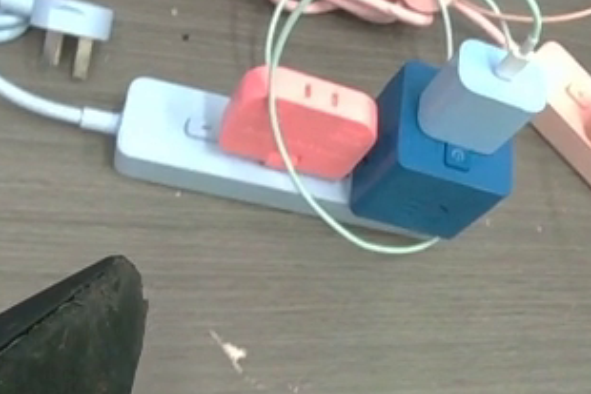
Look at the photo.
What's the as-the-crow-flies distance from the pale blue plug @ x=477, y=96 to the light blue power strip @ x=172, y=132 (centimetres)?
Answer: about 14.7 cm
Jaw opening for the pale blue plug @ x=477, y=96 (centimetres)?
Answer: about 5.3 cm
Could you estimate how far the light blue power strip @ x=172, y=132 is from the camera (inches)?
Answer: about 15.3 in
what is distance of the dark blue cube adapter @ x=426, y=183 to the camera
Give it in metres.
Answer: about 0.376 m
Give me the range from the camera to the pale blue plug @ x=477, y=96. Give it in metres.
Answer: about 0.345 m
